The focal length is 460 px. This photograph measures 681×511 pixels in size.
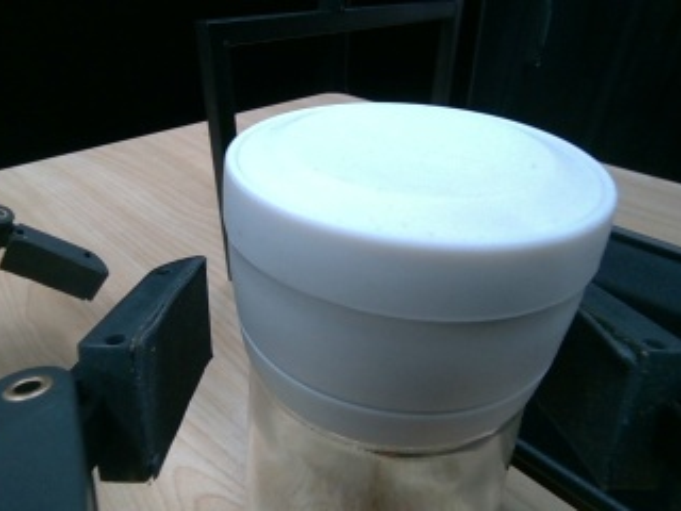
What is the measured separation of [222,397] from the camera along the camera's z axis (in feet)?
0.489

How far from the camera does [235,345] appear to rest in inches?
6.63

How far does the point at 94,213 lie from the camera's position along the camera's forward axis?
0.240 m

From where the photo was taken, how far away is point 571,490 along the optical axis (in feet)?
0.400

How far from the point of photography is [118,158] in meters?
0.303

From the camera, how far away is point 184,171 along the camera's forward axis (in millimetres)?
292

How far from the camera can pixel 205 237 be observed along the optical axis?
228mm

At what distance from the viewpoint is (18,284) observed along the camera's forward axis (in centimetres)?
18.6

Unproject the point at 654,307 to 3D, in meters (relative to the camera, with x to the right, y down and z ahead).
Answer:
(0.120, 0.020, 0.181)

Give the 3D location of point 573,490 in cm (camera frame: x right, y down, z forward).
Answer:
(6.0, 6.1, 12.2)

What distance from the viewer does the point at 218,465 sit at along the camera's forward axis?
13.0 centimetres

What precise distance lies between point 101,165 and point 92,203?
5.5 centimetres

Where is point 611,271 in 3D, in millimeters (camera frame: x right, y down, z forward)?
(114, 7, 200)

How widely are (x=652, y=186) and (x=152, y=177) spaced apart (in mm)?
315

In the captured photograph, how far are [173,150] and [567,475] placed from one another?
0.973 ft
